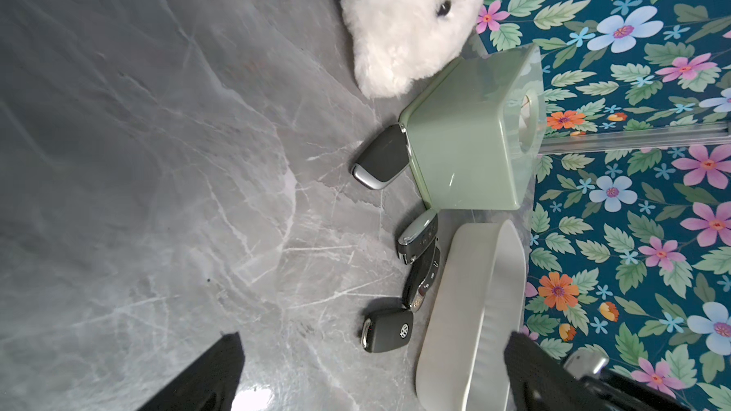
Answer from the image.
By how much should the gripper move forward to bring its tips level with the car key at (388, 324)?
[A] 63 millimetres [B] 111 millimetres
B
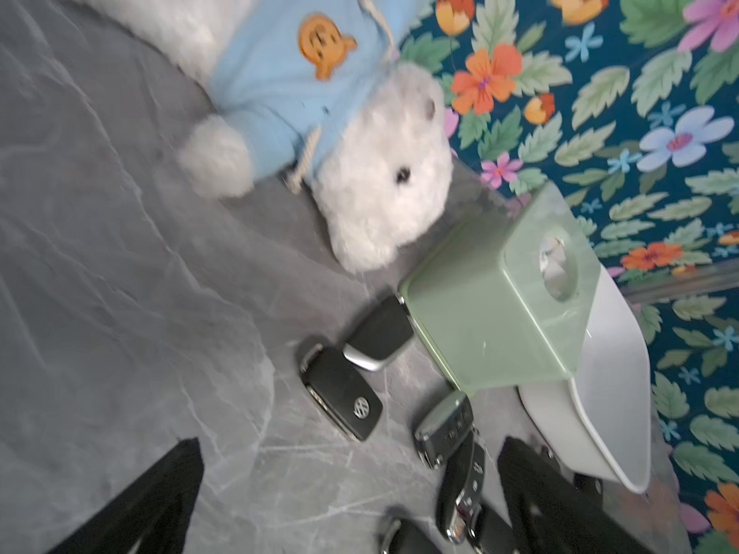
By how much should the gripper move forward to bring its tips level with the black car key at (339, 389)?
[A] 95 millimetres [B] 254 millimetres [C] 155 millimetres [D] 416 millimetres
A
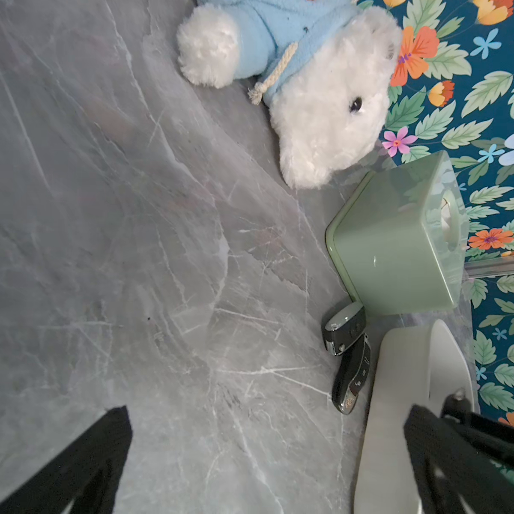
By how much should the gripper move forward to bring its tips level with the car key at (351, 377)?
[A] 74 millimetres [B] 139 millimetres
B
